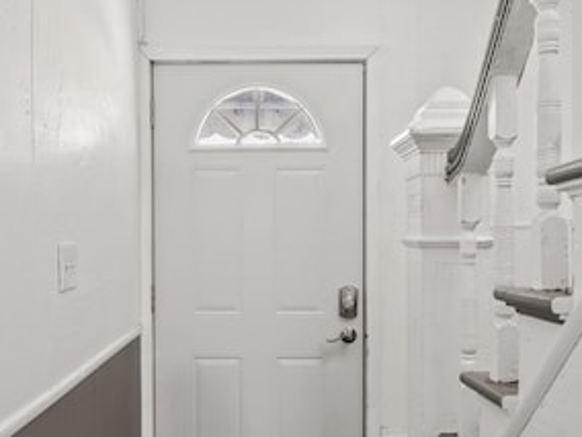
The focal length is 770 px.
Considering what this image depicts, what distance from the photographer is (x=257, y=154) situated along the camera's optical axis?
3.21 metres

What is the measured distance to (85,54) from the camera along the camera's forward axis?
6.99ft

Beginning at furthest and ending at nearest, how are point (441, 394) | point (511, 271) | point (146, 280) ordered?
point (146, 280) > point (441, 394) > point (511, 271)

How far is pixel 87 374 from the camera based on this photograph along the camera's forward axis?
2066mm

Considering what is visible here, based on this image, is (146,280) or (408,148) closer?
(408,148)

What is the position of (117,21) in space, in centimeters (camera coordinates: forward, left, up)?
(267, 60, 68)

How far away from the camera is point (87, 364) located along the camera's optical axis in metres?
2.09

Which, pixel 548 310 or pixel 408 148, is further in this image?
pixel 408 148

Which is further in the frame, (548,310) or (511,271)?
(511,271)

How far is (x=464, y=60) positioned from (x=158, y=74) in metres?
1.26

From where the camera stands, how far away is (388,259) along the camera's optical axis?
10.4ft

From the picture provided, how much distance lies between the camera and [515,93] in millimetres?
1430

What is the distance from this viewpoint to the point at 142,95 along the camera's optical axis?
3.13m

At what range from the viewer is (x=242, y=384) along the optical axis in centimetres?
320

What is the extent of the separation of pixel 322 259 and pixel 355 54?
2.80 feet

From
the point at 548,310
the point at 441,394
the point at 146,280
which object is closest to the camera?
the point at 548,310

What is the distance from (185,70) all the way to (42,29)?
60.0 inches

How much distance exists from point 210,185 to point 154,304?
1.79 feet

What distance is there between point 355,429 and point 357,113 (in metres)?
1.31

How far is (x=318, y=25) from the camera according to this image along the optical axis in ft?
10.5

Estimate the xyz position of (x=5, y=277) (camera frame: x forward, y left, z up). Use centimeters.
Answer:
(144, 54, -11)

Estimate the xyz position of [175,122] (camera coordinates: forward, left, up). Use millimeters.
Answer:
(3197, 485, 400)

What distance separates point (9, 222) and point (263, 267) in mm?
1797
